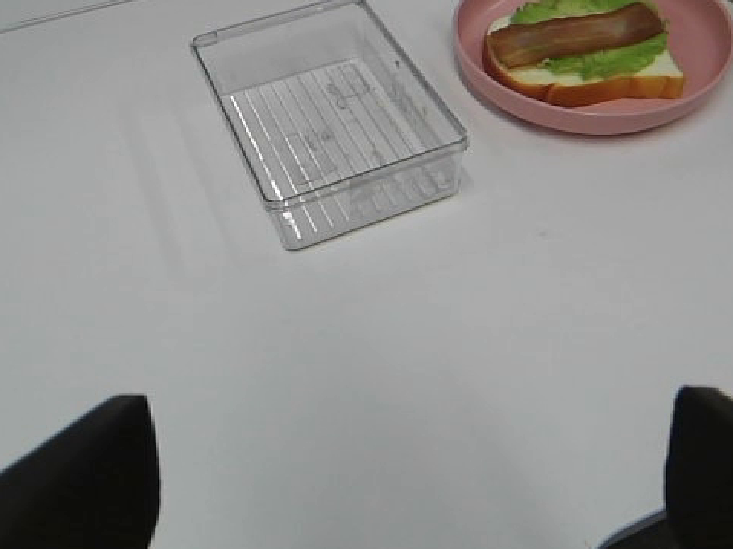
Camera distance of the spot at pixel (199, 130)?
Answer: Around 55.5 centimeters
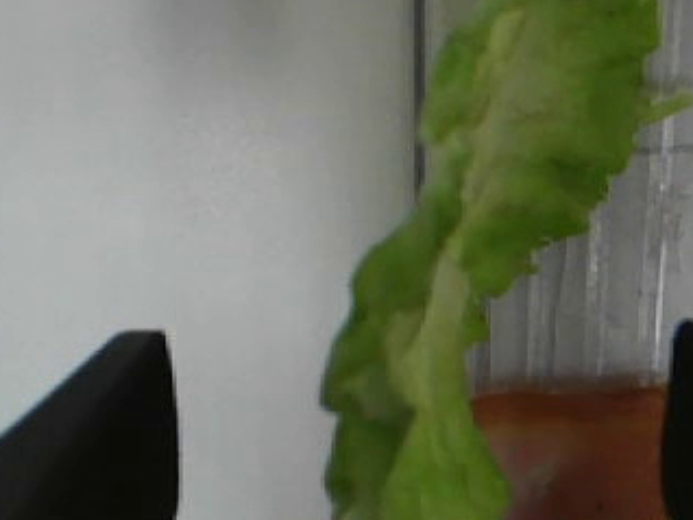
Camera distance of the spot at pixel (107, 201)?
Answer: Around 20.0 centimeters
